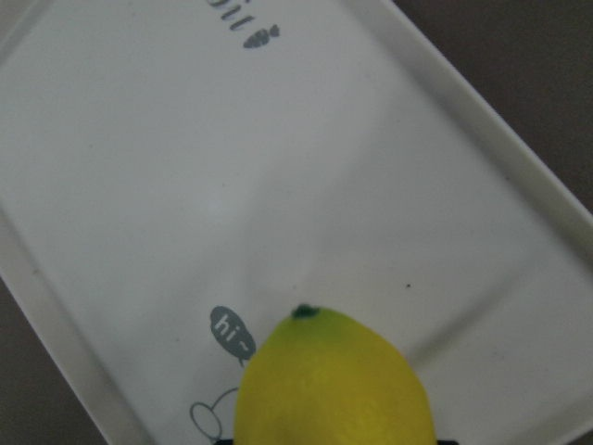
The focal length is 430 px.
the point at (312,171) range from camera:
18.2cm.
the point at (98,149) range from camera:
21.3cm.
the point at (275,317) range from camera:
19.0cm.
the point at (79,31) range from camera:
21.4cm.
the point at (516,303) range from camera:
16.2cm.
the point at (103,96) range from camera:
21.1cm.
